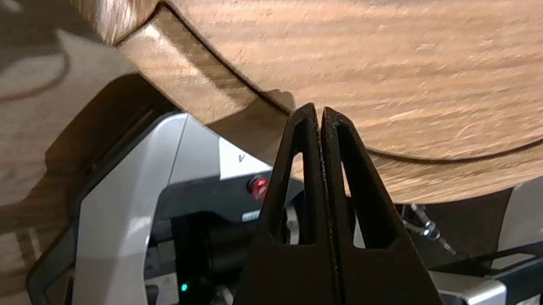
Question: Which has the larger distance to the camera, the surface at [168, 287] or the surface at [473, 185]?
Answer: surface at [168, 287]

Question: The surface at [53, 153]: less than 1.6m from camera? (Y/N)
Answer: Y

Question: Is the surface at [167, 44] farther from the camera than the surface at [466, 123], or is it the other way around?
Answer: surface at [466, 123]

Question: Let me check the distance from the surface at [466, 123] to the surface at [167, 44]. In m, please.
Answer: 0.13

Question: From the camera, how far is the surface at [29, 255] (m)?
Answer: 0.79

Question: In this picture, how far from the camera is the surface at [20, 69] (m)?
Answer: 0.64

